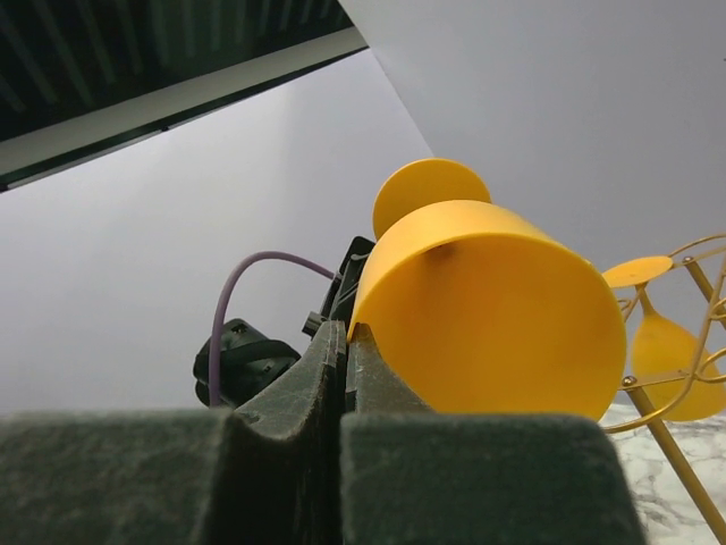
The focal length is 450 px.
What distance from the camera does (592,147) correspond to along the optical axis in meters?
0.67

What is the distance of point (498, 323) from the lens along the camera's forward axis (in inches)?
7.11

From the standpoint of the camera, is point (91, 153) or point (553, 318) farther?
point (91, 153)

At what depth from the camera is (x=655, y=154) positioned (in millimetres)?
594

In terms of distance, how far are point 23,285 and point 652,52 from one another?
98.9 cm

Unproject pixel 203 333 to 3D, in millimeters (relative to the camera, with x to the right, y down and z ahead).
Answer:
(-298, 105, 813)

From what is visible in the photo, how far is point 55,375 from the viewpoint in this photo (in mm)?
732

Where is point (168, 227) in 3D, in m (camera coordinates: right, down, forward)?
(-0.369, -0.090, 0.825)

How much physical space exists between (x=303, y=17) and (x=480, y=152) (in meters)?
2.23

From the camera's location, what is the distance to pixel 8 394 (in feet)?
2.33

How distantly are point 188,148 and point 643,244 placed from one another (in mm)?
821

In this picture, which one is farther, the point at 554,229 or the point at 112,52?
the point at 112,52

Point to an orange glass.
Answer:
[667,346]

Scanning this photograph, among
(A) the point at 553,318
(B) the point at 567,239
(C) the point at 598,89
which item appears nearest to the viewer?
(A) the point at 553,318

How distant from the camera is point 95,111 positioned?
2.28 m

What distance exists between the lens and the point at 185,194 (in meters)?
0.84

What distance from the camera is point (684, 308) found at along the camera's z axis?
68.0 centimetres

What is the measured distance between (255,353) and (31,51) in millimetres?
2422
